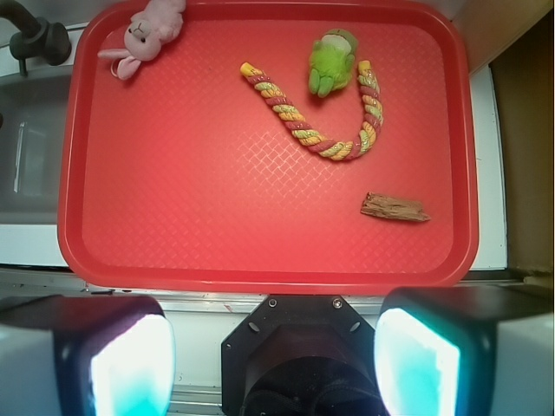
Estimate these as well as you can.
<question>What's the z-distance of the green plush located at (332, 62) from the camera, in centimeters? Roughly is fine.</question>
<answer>Around 27 cm.</answer>
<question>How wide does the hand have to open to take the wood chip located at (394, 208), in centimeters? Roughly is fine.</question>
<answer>About 2 cm across.</answer>
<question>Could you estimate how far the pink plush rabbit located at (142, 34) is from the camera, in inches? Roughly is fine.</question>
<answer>I'd say 11 in.</answer>
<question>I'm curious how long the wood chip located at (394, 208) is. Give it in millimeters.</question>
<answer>It comes to about 68 mm.</answer>
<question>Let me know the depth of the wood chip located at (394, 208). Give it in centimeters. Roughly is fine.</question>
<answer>Its depth is about 27 cm.</answer>
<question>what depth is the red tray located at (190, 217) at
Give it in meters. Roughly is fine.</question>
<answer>The depth is 0.29 m.</answer>
